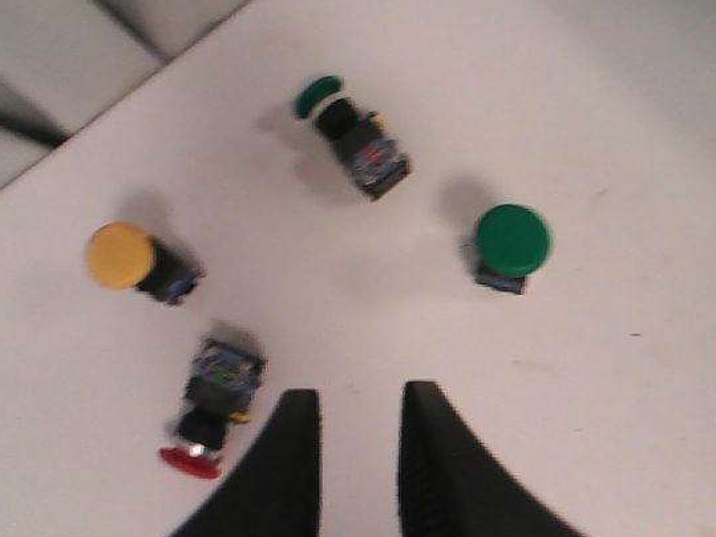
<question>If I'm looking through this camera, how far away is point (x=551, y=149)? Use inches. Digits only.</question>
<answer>16.0</answer>
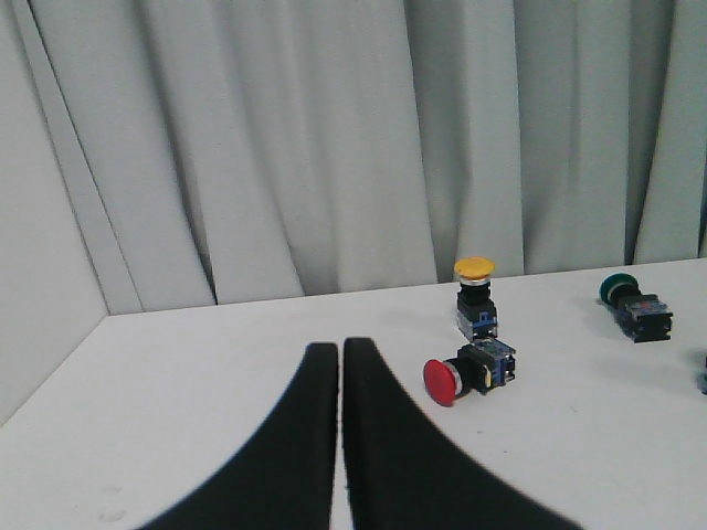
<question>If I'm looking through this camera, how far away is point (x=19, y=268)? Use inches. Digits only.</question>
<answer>22.3</answer>
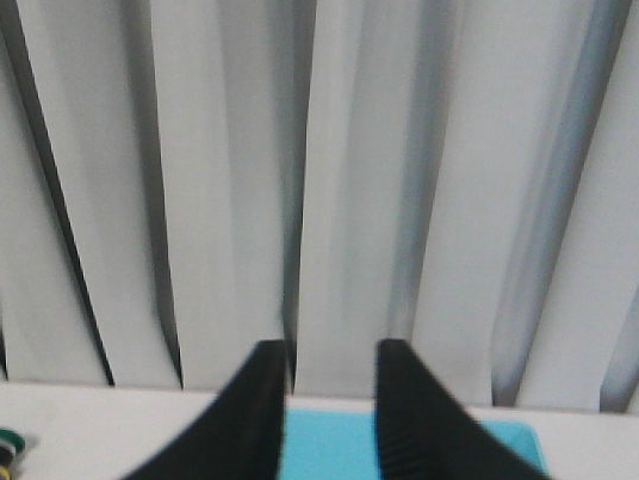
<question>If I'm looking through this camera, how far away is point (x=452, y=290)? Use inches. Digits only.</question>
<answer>21.3</answer>
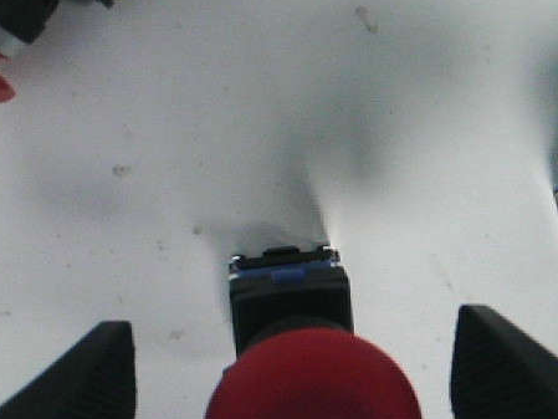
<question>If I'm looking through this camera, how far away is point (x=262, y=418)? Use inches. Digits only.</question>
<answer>4.2</answer>
